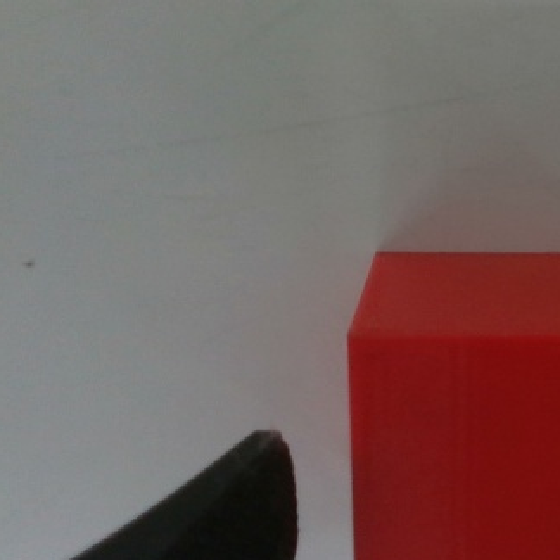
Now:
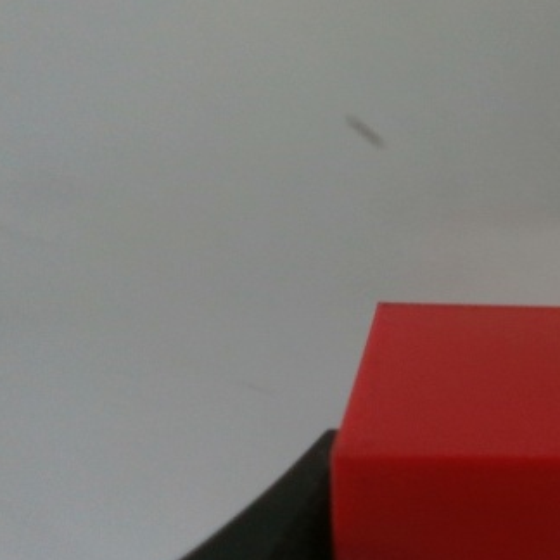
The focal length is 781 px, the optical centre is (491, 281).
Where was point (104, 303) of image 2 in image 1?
out of view
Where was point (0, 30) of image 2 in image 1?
out of view
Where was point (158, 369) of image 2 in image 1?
out of view
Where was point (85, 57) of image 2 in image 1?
out of view
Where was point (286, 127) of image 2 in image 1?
out of view
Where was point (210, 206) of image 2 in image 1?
out of view
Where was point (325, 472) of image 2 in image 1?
on the gripper
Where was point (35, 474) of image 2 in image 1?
out of view
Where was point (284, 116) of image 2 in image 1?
out of view
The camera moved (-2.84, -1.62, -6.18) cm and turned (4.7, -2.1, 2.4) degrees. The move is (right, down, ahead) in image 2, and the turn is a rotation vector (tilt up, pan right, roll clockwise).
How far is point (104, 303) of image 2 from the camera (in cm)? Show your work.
Match in image 1: out of view, so can't triangulate
Estimated depth ~ 20.0 cm
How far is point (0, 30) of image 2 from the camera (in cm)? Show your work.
Match in image 1: out of view, so can't triangulate
Estimated depth ~ 18.4 cm
